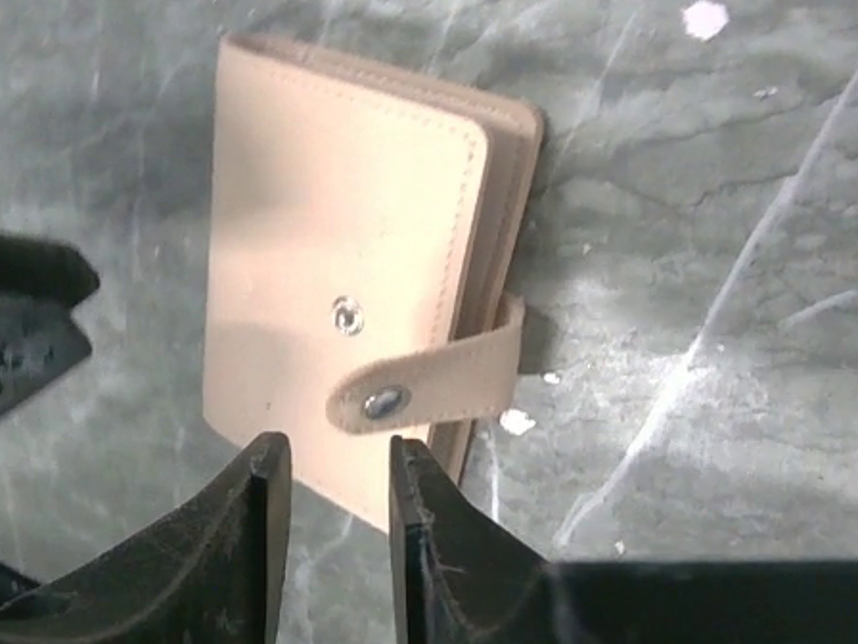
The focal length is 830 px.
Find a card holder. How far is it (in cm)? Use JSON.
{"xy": [376, 160], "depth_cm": 17.3}
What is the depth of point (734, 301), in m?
0.162
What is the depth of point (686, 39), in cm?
15.1
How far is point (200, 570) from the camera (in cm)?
8.6
